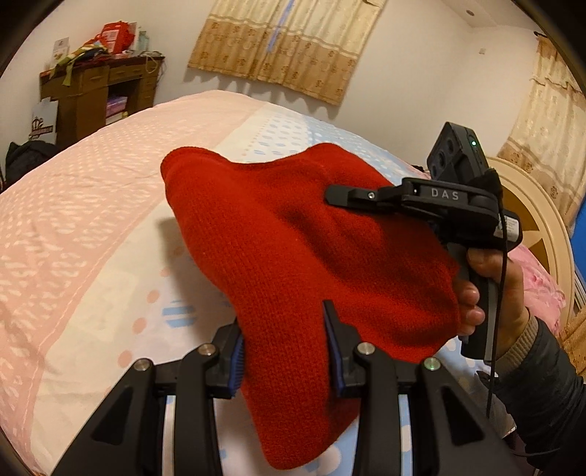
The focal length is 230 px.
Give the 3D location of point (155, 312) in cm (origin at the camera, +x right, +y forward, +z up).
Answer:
(-10.8, 15.7, -5.2)

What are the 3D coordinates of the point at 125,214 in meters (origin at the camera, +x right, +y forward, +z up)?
(-0.193, 0.215, 0.042)

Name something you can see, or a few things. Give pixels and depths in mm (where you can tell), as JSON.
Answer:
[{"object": "red knitted garment", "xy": [293, 256], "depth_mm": 113}, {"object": "cream headboard", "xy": [538, 227]}, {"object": "bed", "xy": [92, 220]}]

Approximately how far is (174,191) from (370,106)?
2.26 m

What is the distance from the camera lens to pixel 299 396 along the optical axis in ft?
0.25

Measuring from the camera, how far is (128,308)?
14.7 centimetres

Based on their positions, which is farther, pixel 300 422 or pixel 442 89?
pixel 442 89

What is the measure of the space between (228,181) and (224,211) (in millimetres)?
45

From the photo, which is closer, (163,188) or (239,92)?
(163,188)

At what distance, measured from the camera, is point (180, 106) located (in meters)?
0.59

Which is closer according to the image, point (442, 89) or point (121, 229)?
point (121, 229)

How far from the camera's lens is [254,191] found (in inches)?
6.62

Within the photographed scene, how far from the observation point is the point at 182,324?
16.0 centimetres

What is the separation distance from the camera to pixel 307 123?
91.5 cm

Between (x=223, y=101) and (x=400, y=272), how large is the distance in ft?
3.37

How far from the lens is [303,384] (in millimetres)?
77

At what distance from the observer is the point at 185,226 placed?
13.4 centimetres

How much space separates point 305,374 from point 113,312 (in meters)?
0.16
